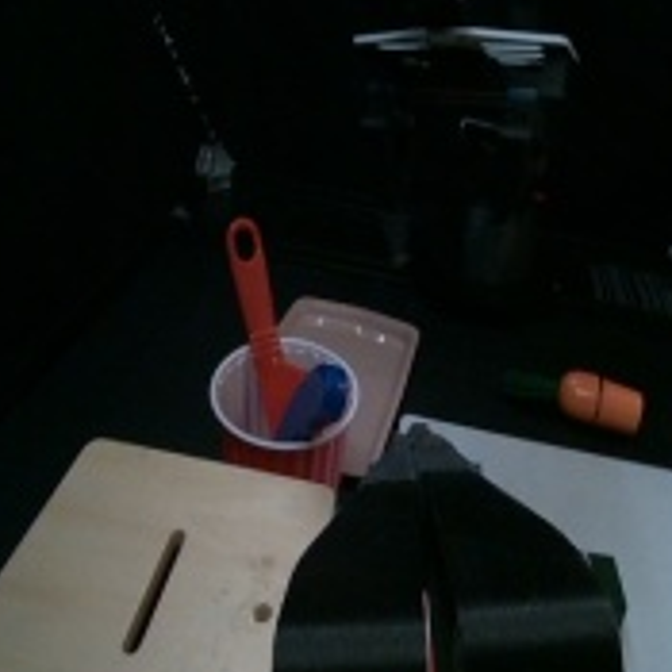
[request] How far is the spot at pixel (382, 94) located from the spot at pixel (589, 51) in cm? Return JSON.
[reply] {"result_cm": 51.0}
[request] Q: distance between the spot at pixel (531, 90) and the spot at pixel (370, 170) in cm? Return JSON.
[reply] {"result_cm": 51.2}
[request] please estimate depth for the spot at pixel (420, 67)
Report lengths in cm. Return JSON.
[reply] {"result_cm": 41.0}
[request] distance from the spot at pixel (420, 67) to the spot at pixel (562, 59) in cm? Return JSON.
[reply] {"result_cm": 9.6}
[request] If you measured from the camera, would the spot at pixel (589, 51) or the spot at pixel (382, 94) be closer? Return JSON.
[reply] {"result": "spot at pixel (382, 94)"}
[request] Give me the depth of the spot at pixel (370, 170). Report lengths in cm. Return JSON.
[reply] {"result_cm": 89.5}
[request] how far away is the spot at pixel (620, 589) from the camera in this shot
Report lengths in cm. Return JSON.
[reply] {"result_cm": 37.8}
